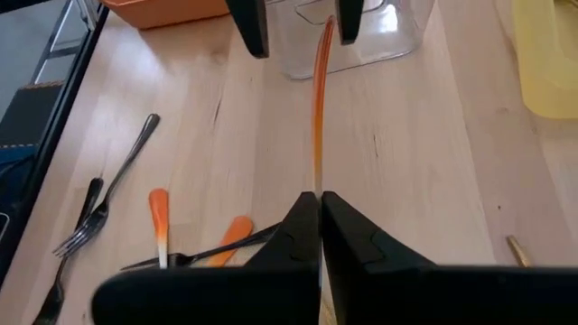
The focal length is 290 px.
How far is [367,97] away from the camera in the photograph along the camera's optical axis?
0.280 meters

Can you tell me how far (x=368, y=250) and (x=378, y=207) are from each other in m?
0.184

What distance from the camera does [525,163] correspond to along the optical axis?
221 mm

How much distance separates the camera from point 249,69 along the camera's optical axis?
13.21 inches

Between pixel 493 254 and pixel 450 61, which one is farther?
pixel 450 61

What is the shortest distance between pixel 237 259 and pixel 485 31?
311 millimetres

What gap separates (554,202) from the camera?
20.7 cm

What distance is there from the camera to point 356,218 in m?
0.082

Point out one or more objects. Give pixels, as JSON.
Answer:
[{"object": "handle", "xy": [315, 184]}]

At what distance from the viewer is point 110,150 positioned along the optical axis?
345 millimetres

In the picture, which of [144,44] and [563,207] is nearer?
[563,207]

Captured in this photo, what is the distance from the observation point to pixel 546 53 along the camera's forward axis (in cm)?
19.4

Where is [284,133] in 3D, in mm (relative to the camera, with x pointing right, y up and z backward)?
(-3, 27, -289)

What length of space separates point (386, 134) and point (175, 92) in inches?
9.84

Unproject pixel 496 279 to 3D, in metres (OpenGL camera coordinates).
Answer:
(0.025, -0.014, -0.034)

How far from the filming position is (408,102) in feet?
0.875

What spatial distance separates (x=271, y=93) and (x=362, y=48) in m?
0.106
